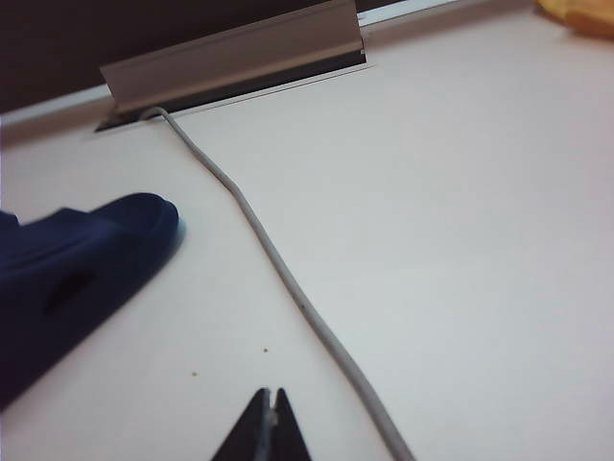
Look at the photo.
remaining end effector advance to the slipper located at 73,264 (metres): 0.16
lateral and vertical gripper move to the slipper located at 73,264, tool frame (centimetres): 15 to the left and 8 down
